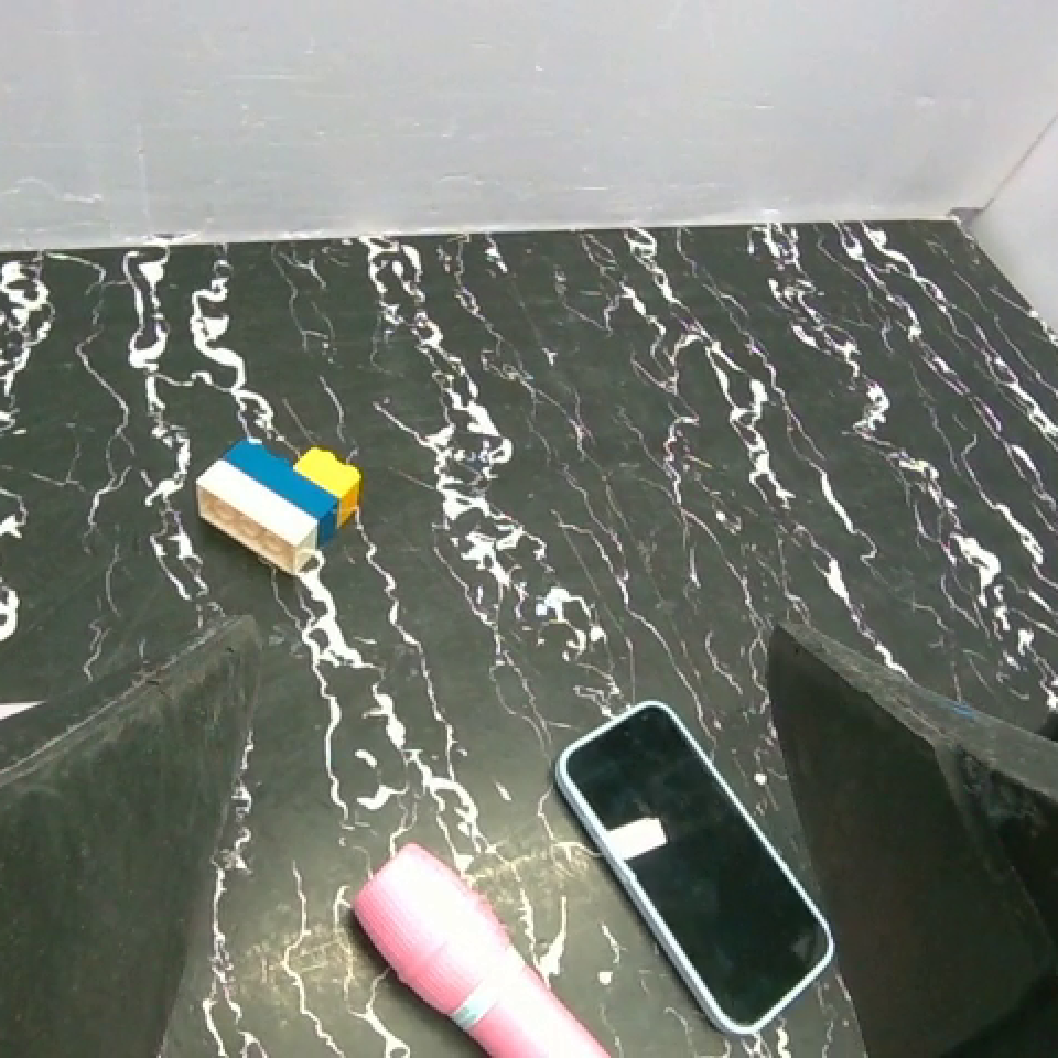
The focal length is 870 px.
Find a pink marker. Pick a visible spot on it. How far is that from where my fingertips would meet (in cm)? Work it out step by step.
Where the fingertips would meet: pixel (513, 641), depth ≈ 14.9 cm
Pink marker: pixel (435, 931), depth ≈ 34.5 cm
Forward = object depth − fingertip depth = 34.5 − 14.9 = 19.6 cm
Right of the fingertips ≈ -3.4 cm
Down from the fingertips ≈ 14.0 cm
Distance = √(forward² + right² + down²) = √(19.6² + (-3.4)² + 14.0²) = 24.3 cm
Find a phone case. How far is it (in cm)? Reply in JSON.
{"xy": [576, 803], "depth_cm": 42.2}
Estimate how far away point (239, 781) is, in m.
0.399
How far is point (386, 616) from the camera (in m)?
0.464
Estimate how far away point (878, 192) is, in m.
0.801
